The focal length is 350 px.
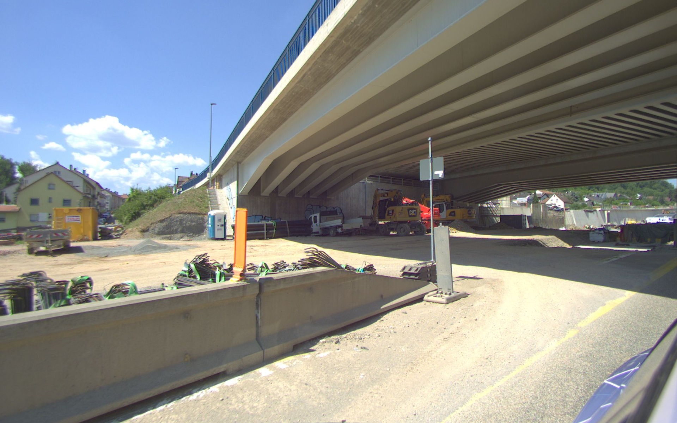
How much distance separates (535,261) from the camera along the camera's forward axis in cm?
1034

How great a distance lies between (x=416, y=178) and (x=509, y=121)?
1296 inches

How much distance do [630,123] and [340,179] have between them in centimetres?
2092

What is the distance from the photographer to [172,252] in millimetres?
17416

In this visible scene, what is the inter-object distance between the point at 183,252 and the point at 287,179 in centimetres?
1612

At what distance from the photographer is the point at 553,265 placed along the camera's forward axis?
945 cm

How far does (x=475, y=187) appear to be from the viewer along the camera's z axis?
153ft

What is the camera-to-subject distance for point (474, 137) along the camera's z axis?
1984 cm

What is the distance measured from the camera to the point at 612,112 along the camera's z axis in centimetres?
2014

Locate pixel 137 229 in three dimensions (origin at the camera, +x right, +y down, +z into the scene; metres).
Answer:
(-16.93, 1.82, 30.15)

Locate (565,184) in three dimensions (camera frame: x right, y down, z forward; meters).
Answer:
(29.27, -2.75, 44.28)

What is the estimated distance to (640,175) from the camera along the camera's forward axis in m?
35.8

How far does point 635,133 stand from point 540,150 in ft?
22.2

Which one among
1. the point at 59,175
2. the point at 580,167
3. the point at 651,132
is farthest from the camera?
the point at 59,175

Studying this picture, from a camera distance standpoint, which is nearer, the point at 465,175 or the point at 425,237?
the point at 425,237

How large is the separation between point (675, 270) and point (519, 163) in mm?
33561

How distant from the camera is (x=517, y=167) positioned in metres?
40.2

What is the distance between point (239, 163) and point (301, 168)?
6265mm

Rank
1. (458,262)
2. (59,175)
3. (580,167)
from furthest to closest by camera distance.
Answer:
(59,175)
(580,167)
(458,262)

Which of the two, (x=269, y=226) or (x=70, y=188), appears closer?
(x=269, y=226)

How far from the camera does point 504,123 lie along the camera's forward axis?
18127 mm

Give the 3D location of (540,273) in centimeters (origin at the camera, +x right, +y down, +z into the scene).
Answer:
(485, 149, 821)

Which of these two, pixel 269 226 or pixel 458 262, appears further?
pixel 269 226
